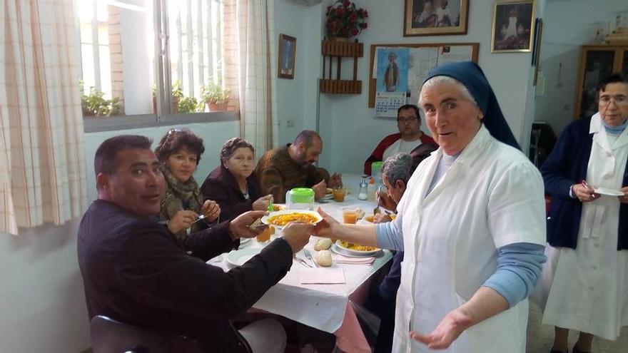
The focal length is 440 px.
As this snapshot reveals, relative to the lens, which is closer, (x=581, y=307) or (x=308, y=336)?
(x=308, y=336)

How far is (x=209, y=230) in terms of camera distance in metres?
1.85

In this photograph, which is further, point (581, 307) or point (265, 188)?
point (265, 188)

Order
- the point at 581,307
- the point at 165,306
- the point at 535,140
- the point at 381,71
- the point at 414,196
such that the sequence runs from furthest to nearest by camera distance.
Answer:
1. the point at 535,140
2. the point at 381,71
3. the point at 581,307
4. the point at 414,196
5. the point at 165,306

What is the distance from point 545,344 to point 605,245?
791 mm

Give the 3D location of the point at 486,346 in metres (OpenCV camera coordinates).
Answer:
(0.48, 0.48, 1.23)

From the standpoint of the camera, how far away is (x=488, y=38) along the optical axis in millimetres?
4438

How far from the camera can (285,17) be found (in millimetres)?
4277

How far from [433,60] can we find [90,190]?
3585 millimetres

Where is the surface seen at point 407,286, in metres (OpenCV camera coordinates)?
(0.30, 0.35, 1.39)

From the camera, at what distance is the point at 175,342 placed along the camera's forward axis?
1.22 m

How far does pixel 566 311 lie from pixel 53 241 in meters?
2.77

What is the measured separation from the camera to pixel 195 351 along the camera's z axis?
4.02 ft

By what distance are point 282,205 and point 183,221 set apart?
3.40 ft

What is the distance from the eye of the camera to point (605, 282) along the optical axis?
2.33m

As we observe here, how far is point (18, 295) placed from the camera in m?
2.12

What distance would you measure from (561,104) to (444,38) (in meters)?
3.61

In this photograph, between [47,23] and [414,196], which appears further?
[47,23]

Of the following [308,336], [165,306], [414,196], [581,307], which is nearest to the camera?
[165,306]

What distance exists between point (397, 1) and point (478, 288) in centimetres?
418

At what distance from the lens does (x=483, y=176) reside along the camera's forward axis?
3.94ft

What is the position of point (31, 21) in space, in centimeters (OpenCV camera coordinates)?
(-127, -70, 198)

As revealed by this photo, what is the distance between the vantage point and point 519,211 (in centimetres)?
110
